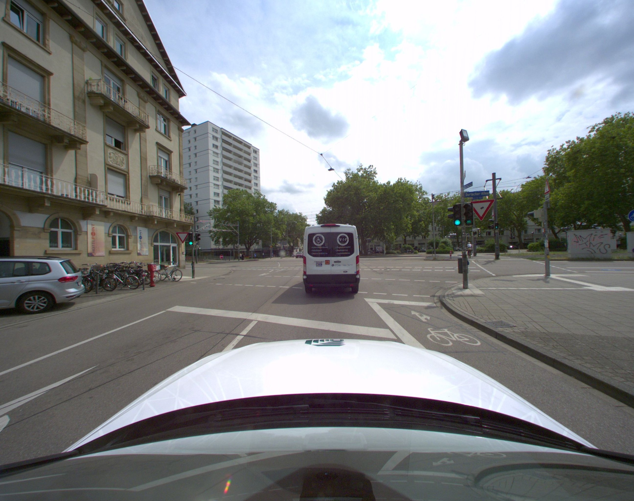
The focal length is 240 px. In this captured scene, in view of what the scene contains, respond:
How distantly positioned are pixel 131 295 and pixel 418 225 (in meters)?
78.2

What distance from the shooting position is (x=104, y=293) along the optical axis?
10.0 meters

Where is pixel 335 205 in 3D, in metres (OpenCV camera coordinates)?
(3.37, -10.42, 57.75)

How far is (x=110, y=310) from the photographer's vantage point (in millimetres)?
7322

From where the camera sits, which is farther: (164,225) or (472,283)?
(164,225)

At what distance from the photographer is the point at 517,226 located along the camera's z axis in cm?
6664

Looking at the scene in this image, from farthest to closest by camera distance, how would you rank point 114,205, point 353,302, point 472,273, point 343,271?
point 114,205 → point 472,273 → point 343,271 → point 353,302

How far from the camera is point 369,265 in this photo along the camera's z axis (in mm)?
21274

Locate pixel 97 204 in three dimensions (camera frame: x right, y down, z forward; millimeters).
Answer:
(-13615, -2661, 14456)

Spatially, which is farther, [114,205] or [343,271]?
[114,205]

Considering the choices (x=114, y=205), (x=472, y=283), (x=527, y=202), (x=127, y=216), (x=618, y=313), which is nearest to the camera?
(x=618, y=313)

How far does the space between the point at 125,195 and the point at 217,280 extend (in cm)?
1069

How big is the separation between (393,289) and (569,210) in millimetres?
50412

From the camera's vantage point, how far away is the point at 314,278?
7908mm

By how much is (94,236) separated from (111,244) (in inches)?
50.2

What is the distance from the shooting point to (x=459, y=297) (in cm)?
708

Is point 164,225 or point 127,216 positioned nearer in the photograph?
point 127,216

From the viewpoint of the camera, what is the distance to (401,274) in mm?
13868

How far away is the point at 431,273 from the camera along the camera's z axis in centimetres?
1380

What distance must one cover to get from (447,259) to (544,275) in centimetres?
1129

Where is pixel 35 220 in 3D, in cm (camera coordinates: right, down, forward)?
(-1448, -142, 1203)

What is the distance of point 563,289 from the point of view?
7584mm

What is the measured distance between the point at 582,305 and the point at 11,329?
13.3 metres
